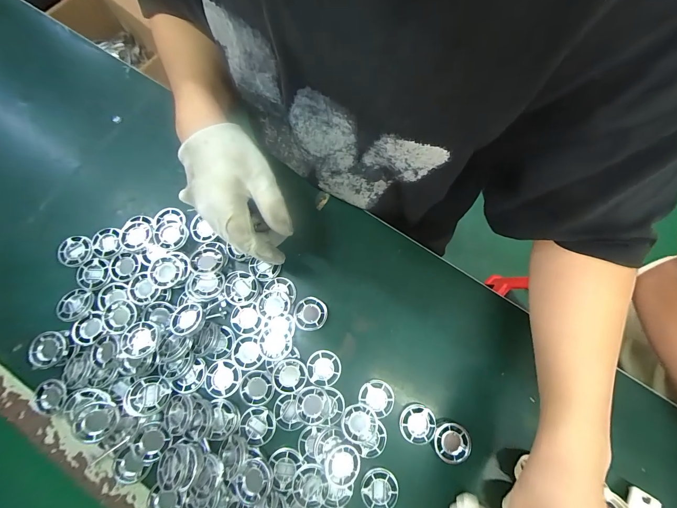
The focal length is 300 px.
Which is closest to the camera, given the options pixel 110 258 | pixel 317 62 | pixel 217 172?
pixel 317 62

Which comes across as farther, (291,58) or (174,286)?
(174,286)

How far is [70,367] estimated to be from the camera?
12.81 inches

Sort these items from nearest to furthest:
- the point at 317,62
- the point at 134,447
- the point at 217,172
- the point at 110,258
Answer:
the point at 317,62 < the point at 217,172 < the point at 134,447 < the point at 110,258

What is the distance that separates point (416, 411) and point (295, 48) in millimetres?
369

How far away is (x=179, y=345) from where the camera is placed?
0.325 metres

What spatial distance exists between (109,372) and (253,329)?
15.9 centimetres

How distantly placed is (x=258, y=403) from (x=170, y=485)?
0.106m

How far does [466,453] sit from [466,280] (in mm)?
188

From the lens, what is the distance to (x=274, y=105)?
0.989ft

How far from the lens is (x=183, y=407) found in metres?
0.315

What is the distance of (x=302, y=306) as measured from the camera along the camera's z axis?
1.156 ft

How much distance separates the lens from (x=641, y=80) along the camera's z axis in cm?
15.8

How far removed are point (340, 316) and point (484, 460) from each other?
0.733ft

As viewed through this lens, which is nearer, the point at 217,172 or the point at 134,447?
the point at 217,172

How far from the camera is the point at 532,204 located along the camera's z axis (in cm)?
30.1

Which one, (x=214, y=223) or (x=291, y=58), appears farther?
(x=214, y=223)

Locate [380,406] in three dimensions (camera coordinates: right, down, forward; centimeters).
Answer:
(4.6, 16.8, 32.9)

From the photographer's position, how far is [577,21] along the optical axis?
0.465ft

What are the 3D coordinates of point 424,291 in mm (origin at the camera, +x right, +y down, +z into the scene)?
(105, 46, 365)

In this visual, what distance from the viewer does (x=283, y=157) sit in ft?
1.257

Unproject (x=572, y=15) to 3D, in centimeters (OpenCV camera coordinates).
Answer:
(11.1, -11.4, 14.1)

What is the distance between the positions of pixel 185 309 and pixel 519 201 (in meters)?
0.376
